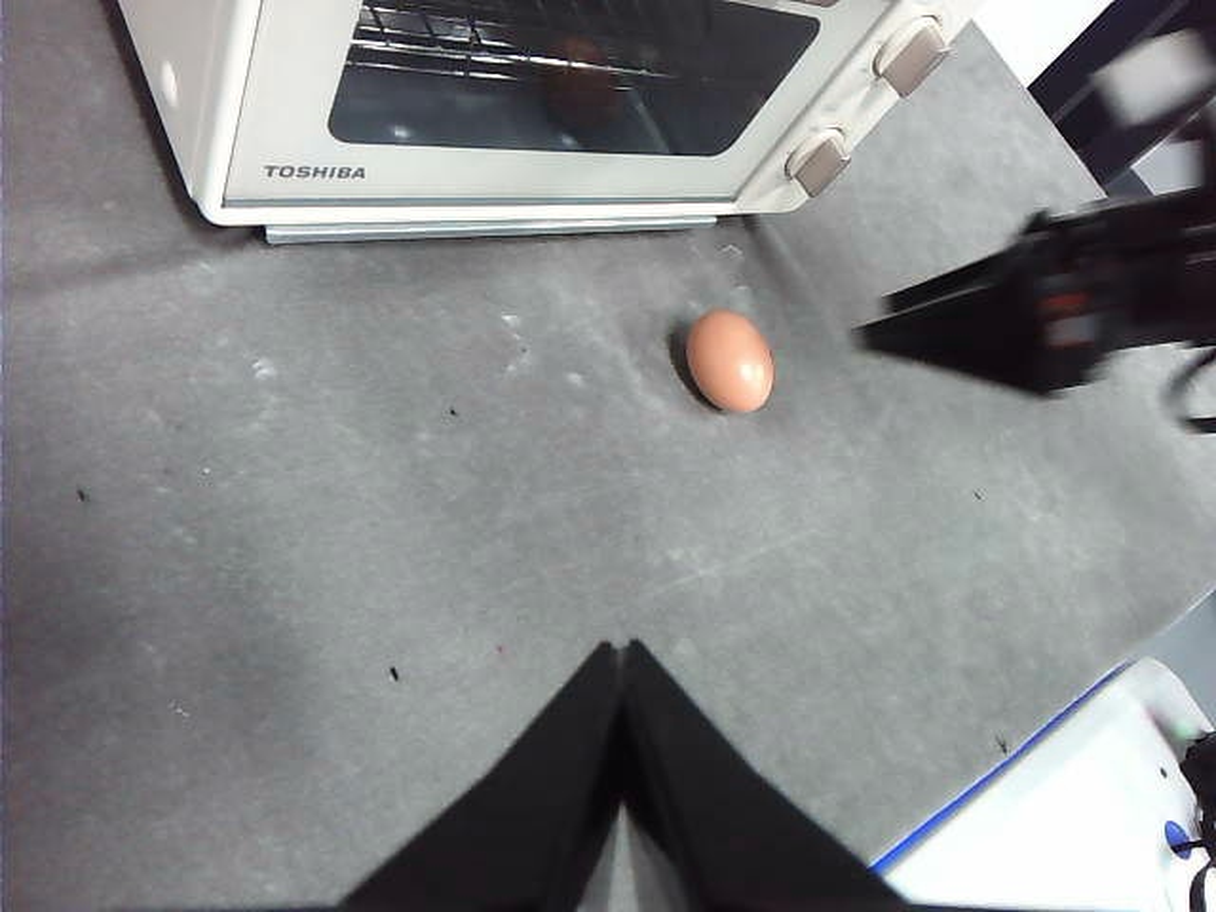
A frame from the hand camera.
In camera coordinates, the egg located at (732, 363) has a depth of 455 millimeters.
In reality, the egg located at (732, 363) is 44 millimeters wide.
